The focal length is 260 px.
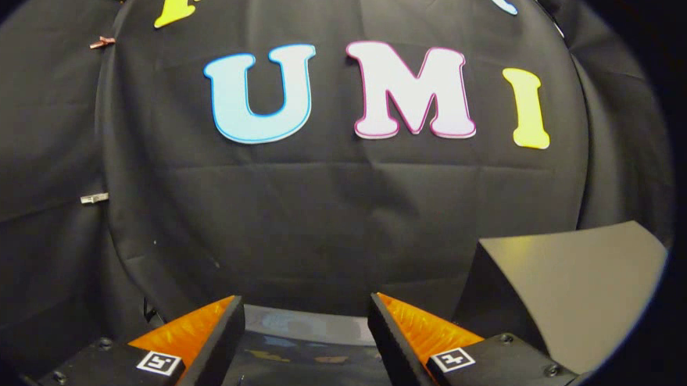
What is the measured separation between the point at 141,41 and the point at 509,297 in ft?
4.003

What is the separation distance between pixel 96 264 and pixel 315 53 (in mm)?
1108

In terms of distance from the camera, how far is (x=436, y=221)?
68.3 cm

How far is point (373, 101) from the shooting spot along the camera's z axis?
0.628 meters

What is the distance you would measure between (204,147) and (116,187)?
1.362ft

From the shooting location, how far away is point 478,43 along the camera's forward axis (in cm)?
58.2

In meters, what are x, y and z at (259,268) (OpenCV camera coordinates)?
(-0.249, 0.261, 0.709)

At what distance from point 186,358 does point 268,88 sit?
695 millimetres

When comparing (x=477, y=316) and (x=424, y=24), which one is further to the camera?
(x=424, y=24)

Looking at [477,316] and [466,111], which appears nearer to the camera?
[477,316]

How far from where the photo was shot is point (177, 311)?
2.510 feet

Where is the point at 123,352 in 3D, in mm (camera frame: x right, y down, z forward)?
(-80, 70, 49)

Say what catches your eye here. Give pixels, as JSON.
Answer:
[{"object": "washing machine", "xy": [301, 355]}, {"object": "grey box-like block", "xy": [570, 284]}]

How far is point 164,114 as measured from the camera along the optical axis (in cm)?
61.7

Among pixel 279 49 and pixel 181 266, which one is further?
pixel 181 266

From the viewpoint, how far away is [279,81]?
614mm

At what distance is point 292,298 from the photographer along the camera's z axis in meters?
0.725

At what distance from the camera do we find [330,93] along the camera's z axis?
2.046 ft
